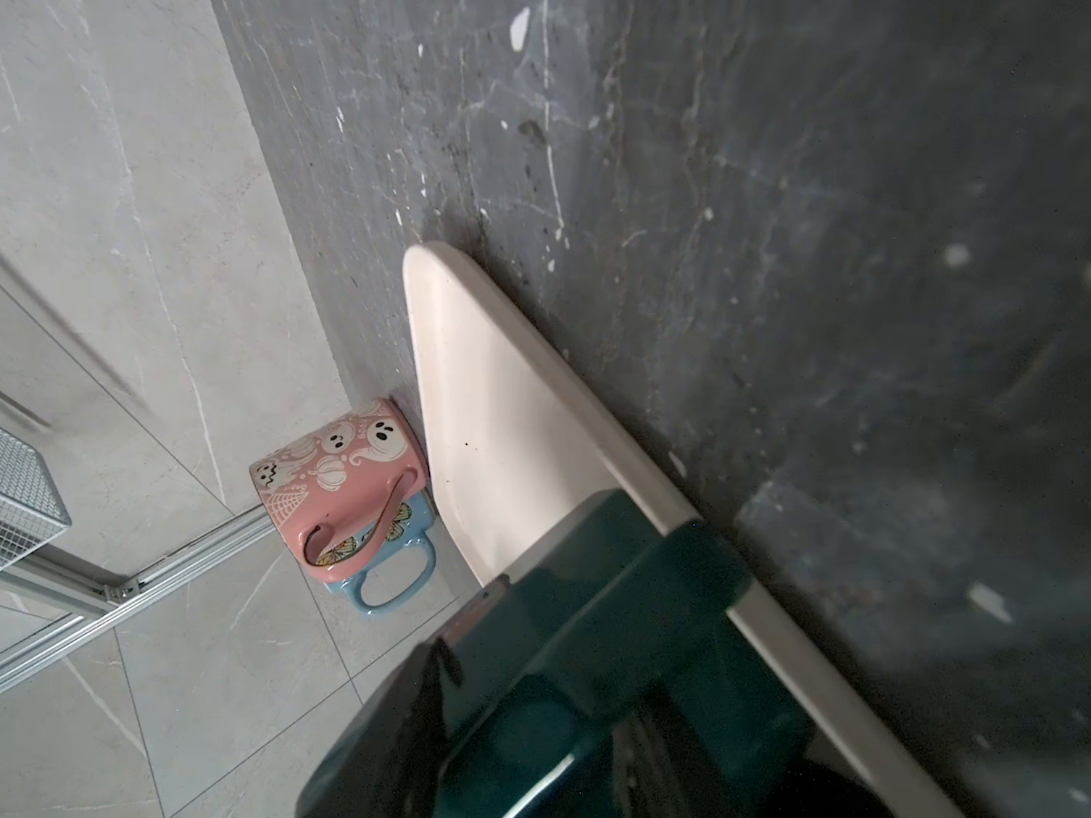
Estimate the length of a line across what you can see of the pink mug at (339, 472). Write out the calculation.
True size: about 10.2 cm
Opposite edges: (316, 431), (381, 547)
Size in the image = sqrt((381 - 316)^2 + (547 - 431)^2) = 133 px
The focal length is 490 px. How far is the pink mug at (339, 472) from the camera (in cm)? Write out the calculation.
Depth = focal length * true size / size in the image = 490 * 10.2 / 133 = 37.6 cm
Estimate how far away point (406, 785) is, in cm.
7.1
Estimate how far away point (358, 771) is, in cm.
6.5
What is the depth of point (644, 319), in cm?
11.4
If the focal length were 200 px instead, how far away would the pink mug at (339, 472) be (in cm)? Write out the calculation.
Depth = focal length * true size / size in the image = 200 * 10.2 / 133 = 15.3 cm
